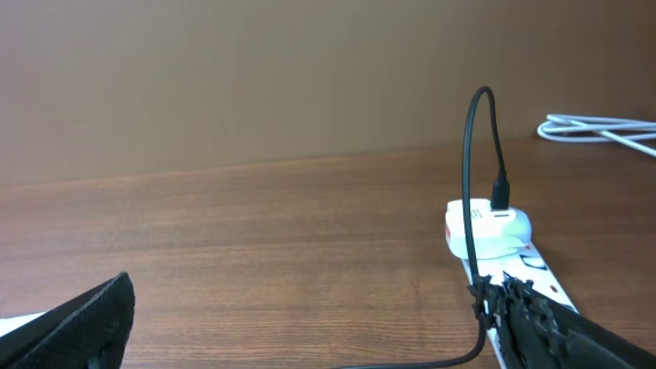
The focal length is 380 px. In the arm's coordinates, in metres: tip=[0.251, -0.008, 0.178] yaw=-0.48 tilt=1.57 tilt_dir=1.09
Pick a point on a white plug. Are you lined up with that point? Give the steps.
White plug: at (500, 228)
Spot straight below the gripper: below the picture
Error right in the picture: about 0.143 m
Error up in the picture: about 0.198 m
Picture right, in the arm's axes = (cos(yaw), sin(yaw)) = (cos(-0.48), sin(-0.48)) = (0.887, -0.462)
Picture up, in the arm's axes = (-sin(yaw), cos(yaw)) = (0.462, 0.887)
Move = error right * picture right + error up * picture up = 0.143 * (0.887, -0.462) + 0.198 * (0.462, 0.887) = (0.218, 0.110) m
Target = tip + move = (0.251, -0.008) + (0.218, 0.110) = (0.469, 0.102) m
Distance to move = sqrt(0.218^2 + 0.110^2) = 0.244 m
Lined up (within 0.02 m)? 0.244 >= 0.02, so no
